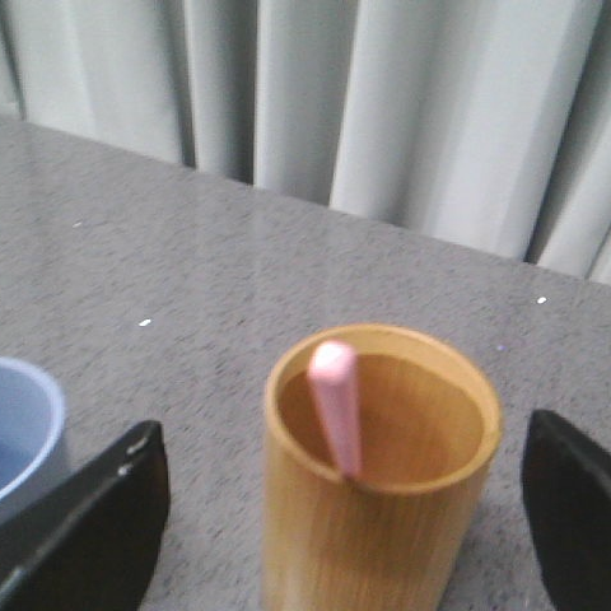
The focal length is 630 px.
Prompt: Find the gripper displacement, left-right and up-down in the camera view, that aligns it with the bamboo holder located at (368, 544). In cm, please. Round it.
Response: 0 cm to the right, then 8 cm down

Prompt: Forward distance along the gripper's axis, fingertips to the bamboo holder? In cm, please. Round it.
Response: 6 cm

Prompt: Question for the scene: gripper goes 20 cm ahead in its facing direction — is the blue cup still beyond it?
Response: no

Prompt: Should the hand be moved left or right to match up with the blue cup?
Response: left

